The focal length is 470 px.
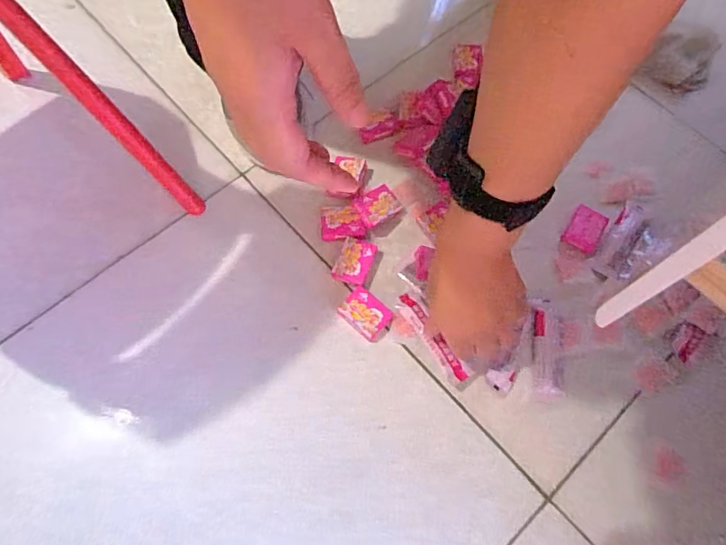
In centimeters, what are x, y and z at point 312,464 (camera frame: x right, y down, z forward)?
(-5.2, 19.6, 47.4)

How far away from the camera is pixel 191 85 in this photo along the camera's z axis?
62.5 cm

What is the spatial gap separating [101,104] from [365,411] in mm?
414

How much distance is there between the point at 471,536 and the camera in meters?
0.44

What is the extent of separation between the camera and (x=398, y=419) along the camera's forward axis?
0.49m

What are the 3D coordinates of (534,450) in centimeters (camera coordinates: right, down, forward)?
(17.8, 18.5, 47.9)

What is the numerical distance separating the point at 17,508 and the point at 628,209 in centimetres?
74.8

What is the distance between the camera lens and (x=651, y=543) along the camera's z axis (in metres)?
0.44

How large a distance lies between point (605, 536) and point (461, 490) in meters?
0.14

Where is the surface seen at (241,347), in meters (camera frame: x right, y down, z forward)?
(-0.136, 0.084, 0.526)

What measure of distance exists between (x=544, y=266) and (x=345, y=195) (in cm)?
25.6

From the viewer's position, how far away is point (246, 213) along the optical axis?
580mm

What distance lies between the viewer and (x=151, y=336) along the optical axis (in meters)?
0.53

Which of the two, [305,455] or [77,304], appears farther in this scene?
[77,304]

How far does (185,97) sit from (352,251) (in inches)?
12.47

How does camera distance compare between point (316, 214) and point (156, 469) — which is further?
point (316, 214)

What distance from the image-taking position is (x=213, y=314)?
0.54 meters

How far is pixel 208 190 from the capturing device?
0.59 metres

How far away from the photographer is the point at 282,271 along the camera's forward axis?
1.824 ft
